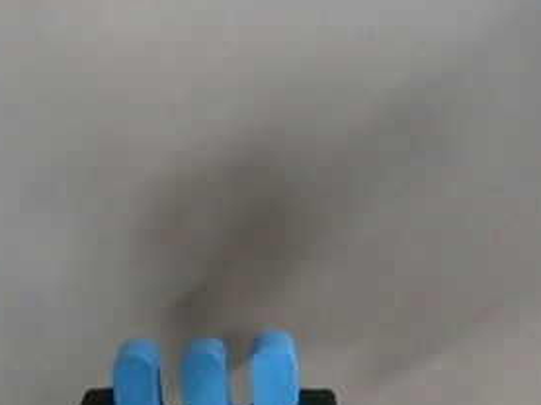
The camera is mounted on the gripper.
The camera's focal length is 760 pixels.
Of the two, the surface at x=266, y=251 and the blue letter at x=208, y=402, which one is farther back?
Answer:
I think the surface at x=266, y=251.
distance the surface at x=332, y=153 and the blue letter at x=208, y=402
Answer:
The distance is about 58 millimeters.
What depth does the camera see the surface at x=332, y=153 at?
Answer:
It's 165 millimeters away.
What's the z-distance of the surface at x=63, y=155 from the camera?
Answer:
Somewhere near 163 millimeters.
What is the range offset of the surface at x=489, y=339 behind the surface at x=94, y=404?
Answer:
My estimate is 27 millimeters.
